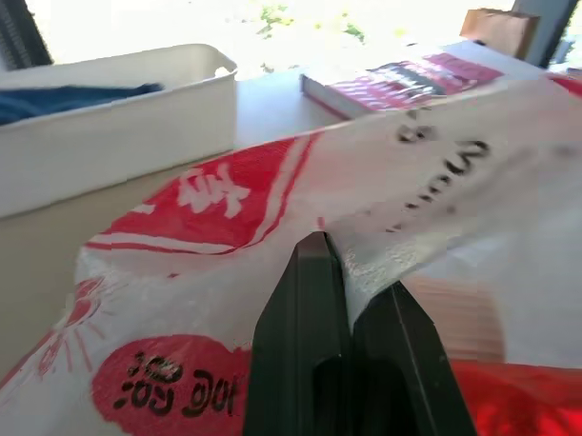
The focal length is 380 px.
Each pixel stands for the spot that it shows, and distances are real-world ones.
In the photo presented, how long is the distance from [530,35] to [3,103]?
125.3cm

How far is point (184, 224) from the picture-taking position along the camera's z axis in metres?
0.128

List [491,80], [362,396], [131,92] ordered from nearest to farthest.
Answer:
[362,396], [131,92], [491,80]

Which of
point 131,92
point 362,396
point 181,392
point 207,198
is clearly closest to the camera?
point 362,396

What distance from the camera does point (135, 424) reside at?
0.304 ft

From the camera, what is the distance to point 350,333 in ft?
0.210

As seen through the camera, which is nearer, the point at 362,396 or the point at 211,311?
the point at 362,396

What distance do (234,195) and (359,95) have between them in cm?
41.4

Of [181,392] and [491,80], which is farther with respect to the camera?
[491,80]

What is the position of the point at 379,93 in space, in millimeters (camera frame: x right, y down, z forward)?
(118, -166, 497)

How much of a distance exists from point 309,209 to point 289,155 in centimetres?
2.1

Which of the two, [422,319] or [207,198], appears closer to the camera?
[422,319]

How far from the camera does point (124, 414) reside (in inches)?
3.72

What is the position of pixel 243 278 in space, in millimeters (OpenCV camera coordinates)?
(-14, 18, 113)

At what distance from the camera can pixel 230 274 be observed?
11.5 centimetres

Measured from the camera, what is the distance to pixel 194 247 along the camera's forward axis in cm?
12.3

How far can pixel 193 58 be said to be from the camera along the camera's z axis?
16.74 inches

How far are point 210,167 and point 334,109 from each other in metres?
0.415

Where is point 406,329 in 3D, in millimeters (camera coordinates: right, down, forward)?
(19, 19, 62)

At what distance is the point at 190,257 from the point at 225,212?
18mm

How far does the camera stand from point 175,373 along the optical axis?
0.096m

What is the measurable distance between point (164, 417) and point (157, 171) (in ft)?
1.070

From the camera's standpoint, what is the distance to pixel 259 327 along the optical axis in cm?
6.5
